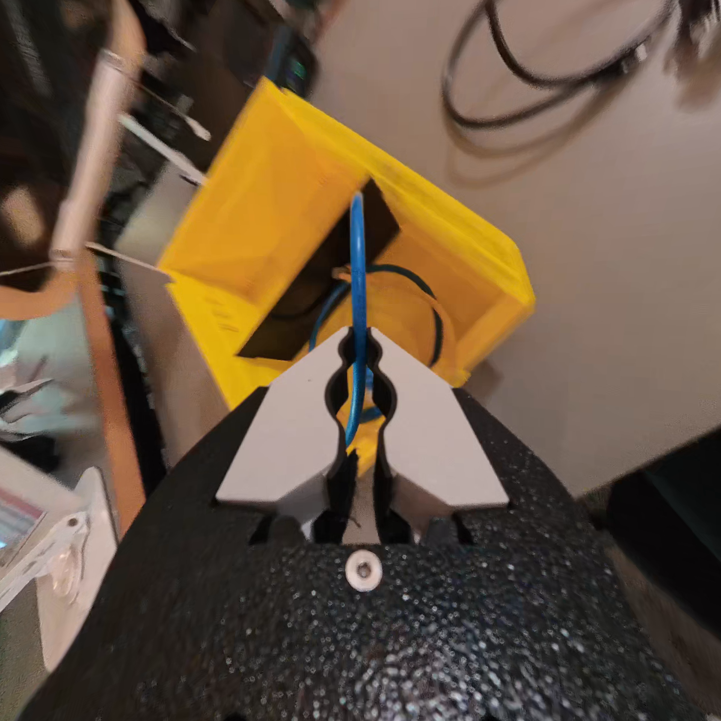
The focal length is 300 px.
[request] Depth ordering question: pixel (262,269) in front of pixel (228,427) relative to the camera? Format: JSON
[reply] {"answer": false}
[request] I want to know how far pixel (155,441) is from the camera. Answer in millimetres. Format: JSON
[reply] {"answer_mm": 481}
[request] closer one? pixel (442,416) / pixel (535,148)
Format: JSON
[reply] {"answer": "pixel (442,416)"}
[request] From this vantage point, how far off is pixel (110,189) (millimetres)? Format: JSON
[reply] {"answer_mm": 2106}
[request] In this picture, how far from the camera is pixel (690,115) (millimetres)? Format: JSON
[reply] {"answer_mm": 204}
